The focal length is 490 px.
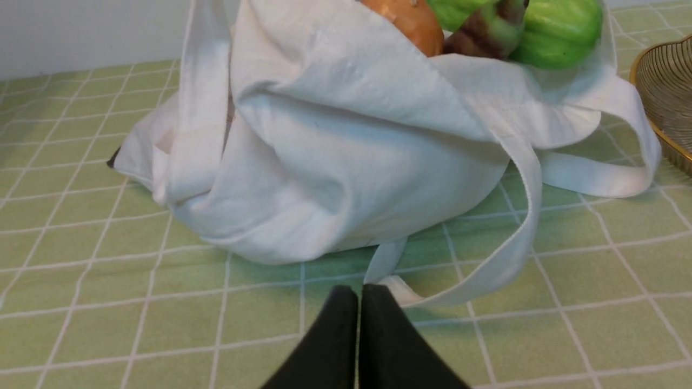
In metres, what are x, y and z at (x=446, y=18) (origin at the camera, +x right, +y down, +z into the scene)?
(0.061, -0.113, 0.304)

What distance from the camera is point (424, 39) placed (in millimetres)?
245

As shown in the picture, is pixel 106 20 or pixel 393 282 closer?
pixel 393 282

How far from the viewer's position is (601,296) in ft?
0.910

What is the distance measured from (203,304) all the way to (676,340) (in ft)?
0.852

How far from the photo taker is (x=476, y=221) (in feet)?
1.070

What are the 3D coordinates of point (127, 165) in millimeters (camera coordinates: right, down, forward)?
(-152, -24, 339)

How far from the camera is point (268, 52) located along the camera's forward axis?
205mm

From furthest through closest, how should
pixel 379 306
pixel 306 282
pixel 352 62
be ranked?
pixel 306 282
pixel 352 62
pixel 379 306

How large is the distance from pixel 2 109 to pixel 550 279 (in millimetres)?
527

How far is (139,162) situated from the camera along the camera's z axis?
1.072 feet

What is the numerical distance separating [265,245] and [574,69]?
213 millimetres

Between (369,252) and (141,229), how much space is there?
16.2 cm

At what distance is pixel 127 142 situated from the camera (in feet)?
1.103

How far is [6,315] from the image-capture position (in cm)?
29.4

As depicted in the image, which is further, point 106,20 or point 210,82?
point 106,20

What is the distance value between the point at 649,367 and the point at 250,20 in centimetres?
25.4

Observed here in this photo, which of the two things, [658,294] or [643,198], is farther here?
[643,198]

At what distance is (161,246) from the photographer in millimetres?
329

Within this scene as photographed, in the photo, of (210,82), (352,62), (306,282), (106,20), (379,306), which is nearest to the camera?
(379,306)

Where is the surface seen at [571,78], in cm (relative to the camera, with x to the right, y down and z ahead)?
(13.6, -7.4, 29.9)

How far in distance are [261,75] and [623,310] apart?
8.97 inches

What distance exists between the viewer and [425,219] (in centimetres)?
25.8
